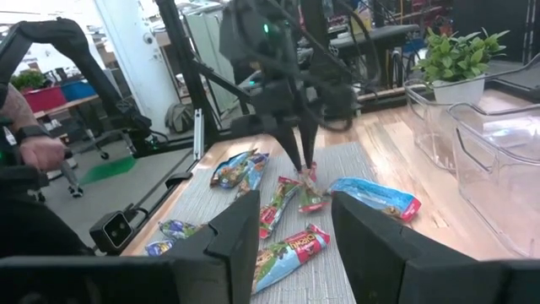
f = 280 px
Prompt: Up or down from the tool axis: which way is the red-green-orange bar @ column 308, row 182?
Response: Down.

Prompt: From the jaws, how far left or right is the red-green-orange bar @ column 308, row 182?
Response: Right by 4.6 cm.

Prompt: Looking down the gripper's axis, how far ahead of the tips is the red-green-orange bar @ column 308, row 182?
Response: About 28.2 cm.

